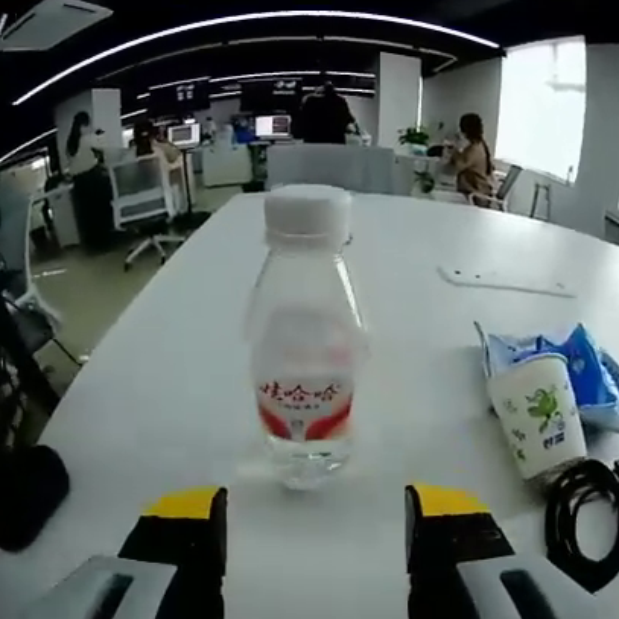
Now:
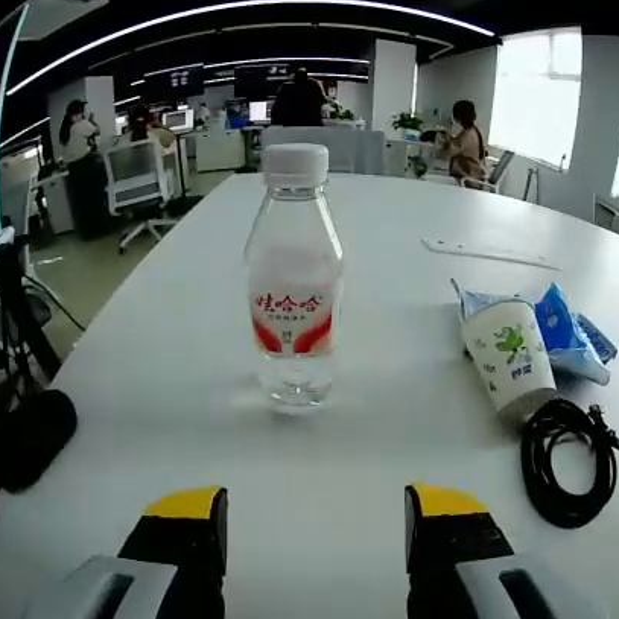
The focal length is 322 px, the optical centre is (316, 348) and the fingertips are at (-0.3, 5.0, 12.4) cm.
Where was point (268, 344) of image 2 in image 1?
[275, 429]
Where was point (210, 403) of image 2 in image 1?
[212, 467]
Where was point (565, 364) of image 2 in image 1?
[593, 419]
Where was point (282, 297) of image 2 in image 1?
[292, 386]
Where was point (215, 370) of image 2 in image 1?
[218, 428]
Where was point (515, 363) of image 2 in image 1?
[548, 431]
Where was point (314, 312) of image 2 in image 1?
[330, 401]
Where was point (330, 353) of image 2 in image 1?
[349, 431]
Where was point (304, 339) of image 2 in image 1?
[318, 427]
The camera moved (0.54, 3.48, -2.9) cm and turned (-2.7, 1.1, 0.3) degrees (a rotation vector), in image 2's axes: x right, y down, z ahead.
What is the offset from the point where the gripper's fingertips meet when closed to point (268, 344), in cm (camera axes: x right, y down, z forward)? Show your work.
Match in image 1: (275, 429)
Lens distortion: small
Corrected for the turn = (275, 429) rotated by (2.7, -1.1, -0.3) degrees = (270, 413)
Parallax in y = 413 - 344 = 69 px
Pixels from centre = 413 - 348 = 65 px
Depth = (focal length * move down - pixels from centre * move ahead) / parallax = (322 * 3.48 - 65 * (-2.9)) / 69 = (1120.56 - (-188.5)) / 69 = 1309.06 / 69 = 19.0 cm
Right of the camera = (x - centre x) * depth / focal length = (268 - 316) * 19.0 / 322 = -2.8 cm
Down from the camera = (y - centre y) * depth / focal length = (344 - 348) * 19.0 / 322 = -0.2 cm
Offset = (right, down, depth) - fingertips = (-2.8, -0.2, 19.0) - (-0.3, 5.0, 12.4) = (-2.5, -5.2, 6.6) cm
Between the fingers? no
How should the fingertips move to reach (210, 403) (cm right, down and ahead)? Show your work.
Match in image 1: (212, 467)
Lens distortion: too large to triangulate
Estimated depth ≈ 23.5 cm
Right of the camera ≈ -8.1 cm
Down from the camera ≈ 4.2 cm
Offset = (right, down, depth) - fingertips = (-8.1, 4.2, 23.5) - (-0.3, 5.0, 12.4) = (-7.8, -0.8, 11.1) cm
Between the fingers? no
